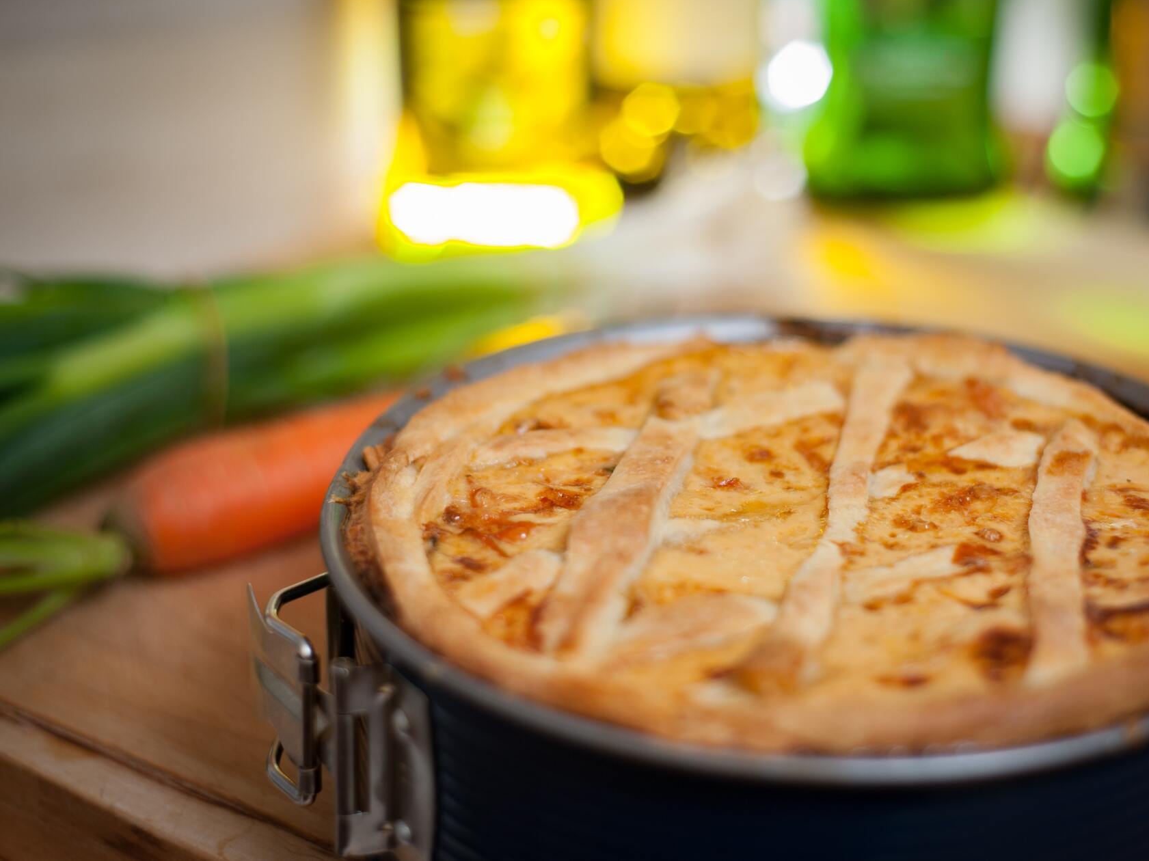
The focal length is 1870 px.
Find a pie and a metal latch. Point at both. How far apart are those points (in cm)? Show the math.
Pie: at (812, 547), depth ≈ 38.8 cm
Metal latch: at (346, 734), depth ≈ 35.0 cm
Offset in the image plane ≈ 9.5 cm
Depth offset = 38.8 − 35.0 = 3.8 cm
Straight-line distance = √(offset in the image plane² + depth offset²) = √(9.5² + 3.8²) = 10.2 cm
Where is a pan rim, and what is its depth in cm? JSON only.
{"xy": [853, 764], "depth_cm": 31.2}
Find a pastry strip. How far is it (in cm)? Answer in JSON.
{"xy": [839, 529], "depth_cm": 39.1}
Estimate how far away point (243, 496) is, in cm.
52.5
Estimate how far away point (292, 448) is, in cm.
55.3
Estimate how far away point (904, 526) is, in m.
0.397
